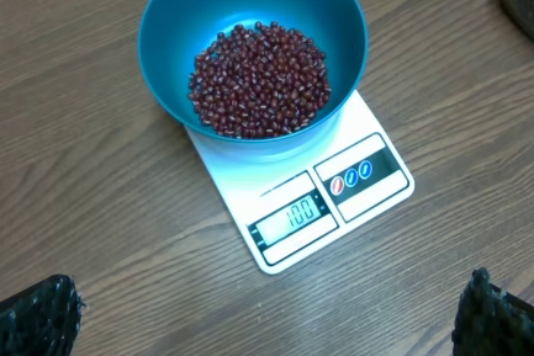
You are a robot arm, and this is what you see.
1. In this wrist-cam shot, is the bowl @ (x=174, y=35) on the left or the right side of the fingers? Tell me briefly.
Left, no doubt.
2. Tell me how far into the scene the bowl @ (x=174, y=35) sits, measured from the camera. In centimeters, please. Tell me briefly.
About 33.0 centimetres from the camera.
3. In the image, to point at the bowl @ (x=174, y=35), up or down for the end effector? Tell me briefly.
Move the hand up.
